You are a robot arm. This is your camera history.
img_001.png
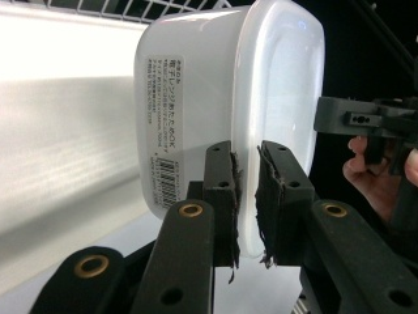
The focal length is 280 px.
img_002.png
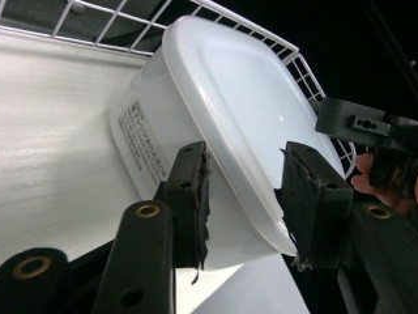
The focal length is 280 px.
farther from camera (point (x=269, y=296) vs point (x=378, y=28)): Point (x=378, y=28).
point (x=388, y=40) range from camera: 92.7 cm.
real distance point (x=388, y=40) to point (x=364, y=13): 13.0 cm.
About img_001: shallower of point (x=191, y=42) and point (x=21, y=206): Point (x=191, y=42).
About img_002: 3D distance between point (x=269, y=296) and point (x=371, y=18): 96.6 cm.
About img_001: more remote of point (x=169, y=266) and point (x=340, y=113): Point (x=340, y=113).
